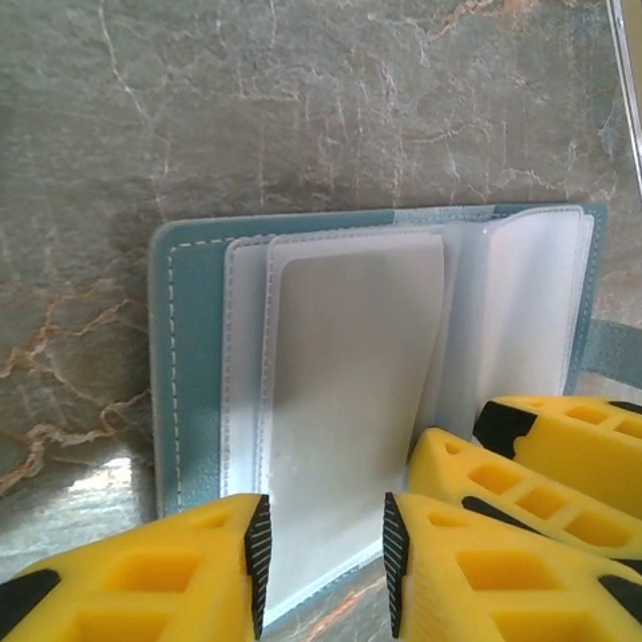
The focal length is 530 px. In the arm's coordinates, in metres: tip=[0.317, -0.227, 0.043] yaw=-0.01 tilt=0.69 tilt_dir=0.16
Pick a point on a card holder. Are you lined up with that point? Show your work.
Card holder: at (186, 388)
Going straight down, the gripper lands at: (252, 455)
Error right in the image ≈ -0.012 m
Error up in the image ≈ 0.019 m
Image right, in the arm's axes = (cos(yaw), sin(yaw)) = (cos(-0.01), sin(-0.01)) = (1.000, -0.010)
Image up, in the arm's axes = (-sin(yaw), cos(yaw)) = (0.010, 1.000)
Move = error right × image right + error up × image up = -0.012 × (1.000, -0.010) + 0.019 × (0.010, 1.000) = (-0.012, 0.019) m
Target = tip + move = (0.317, -0.227) + (-0.012, 0.019) = (0.305, -0.208) m
Distance to move = √((-0.012)² + 0.019²) = 0.022 m
Lined up (within 0.02 m)? 0.022 ≥ 0.02, so no
